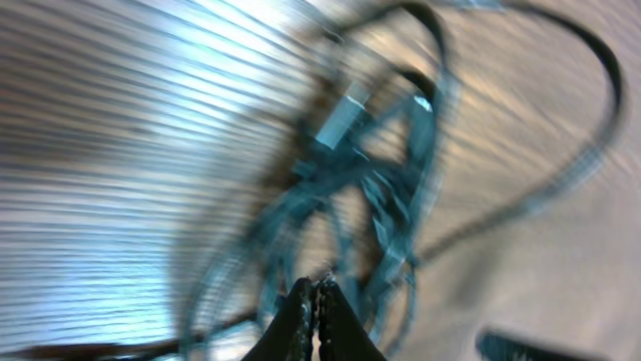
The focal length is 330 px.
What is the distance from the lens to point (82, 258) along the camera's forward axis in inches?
4.43

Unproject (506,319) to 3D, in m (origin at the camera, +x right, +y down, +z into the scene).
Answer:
(0.179, 0.134, 0.313)

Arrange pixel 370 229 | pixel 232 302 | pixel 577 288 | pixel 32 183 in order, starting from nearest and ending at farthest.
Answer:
1. pixel 32 183
2. pixel 232 302
3. pixel 370 229
4. pixel 577 288

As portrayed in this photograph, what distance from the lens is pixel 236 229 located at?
140 mm

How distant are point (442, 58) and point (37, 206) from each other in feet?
0.61

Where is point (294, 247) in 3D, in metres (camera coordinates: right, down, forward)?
(-0.013, 0.032, 0.158)

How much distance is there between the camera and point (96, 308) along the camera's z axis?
4.70 inches

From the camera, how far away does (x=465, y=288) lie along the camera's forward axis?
255 millimetres

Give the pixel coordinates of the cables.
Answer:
(371,191)

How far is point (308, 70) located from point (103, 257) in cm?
10.6

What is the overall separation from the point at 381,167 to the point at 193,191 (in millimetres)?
92

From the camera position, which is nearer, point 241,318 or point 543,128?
point 241,318

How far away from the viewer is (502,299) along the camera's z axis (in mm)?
295

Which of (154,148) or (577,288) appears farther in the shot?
(577,288)

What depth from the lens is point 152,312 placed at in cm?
13.1

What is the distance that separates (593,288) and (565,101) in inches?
12.56

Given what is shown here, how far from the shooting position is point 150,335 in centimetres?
13.3

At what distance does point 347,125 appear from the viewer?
15.3 centimetres
